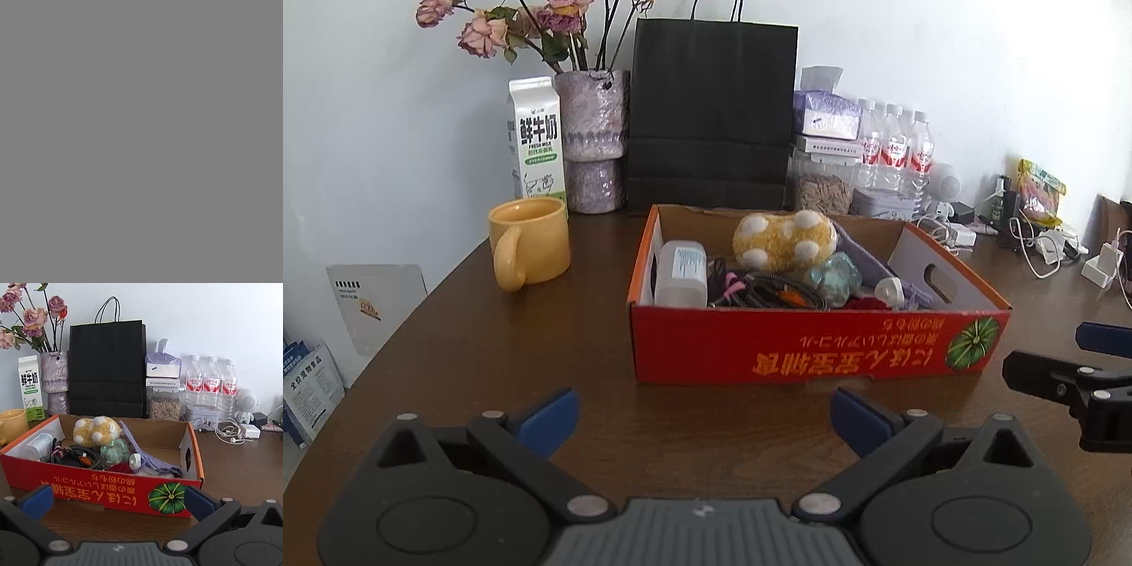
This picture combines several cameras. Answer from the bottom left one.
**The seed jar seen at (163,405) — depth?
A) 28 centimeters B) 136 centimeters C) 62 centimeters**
C

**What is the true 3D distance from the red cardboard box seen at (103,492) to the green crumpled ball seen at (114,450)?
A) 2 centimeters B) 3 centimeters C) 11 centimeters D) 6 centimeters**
C

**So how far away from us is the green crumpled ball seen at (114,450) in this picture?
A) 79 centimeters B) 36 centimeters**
B

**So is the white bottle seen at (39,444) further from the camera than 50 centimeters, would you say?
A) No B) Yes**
A

